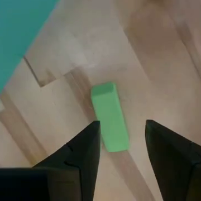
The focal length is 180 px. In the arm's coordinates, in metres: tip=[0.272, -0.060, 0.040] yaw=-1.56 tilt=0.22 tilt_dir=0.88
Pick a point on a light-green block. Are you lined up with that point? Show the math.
Light-green block: pixel (110, 124)
Going straight down, the gripper lands at: (131, 107)
Offset right in the image ~ -0.016 m
Offset up in the image ~ -0.012 m
Image right, in the arm's axes = (cos(yaw), sin(yaw)) = (cos(-1.56), sin(-1.56)) = (0.011, -1.000)
Image up, in the arm's axes = (-sin(yaw), cos(yaw)) = (1.000, 0.011)
Move = offset right * image right + offset up * image up = -0.016 * (0.011, -1.000) + (-0.012) * (1.000, 0.011) = (-0.012, 0.016) m
Goal = tip + move = (0.272, -0.060) + (-0.012, 0.016) = (0.260, -0.044) m
Distance to move = sqrt((-0.012)**2 + 0.016**2) = 0.02000 m
Lined up (within 0.02 m)? 0.02000 >= 0.02, so no
